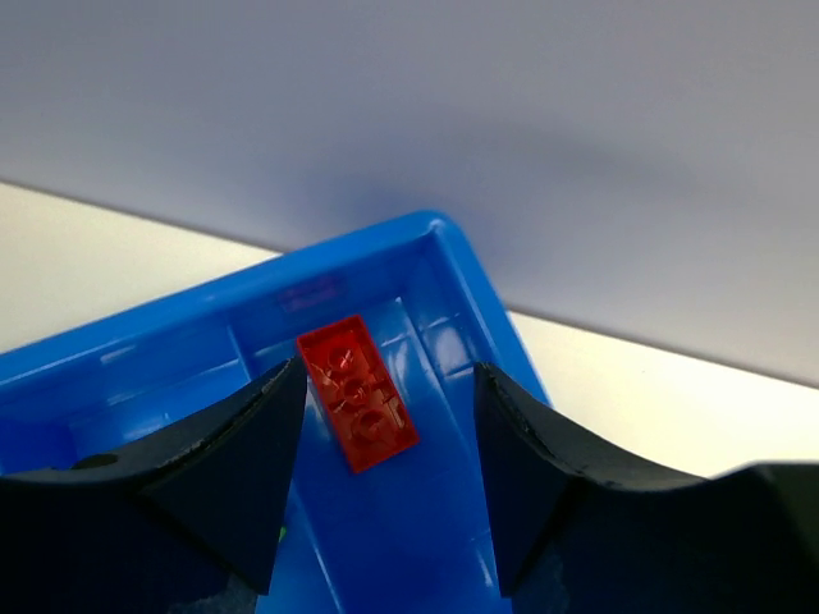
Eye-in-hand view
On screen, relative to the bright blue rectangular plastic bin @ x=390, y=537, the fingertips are higher.
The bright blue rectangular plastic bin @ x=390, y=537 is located 11.6 cm from the end effector's fingertips.
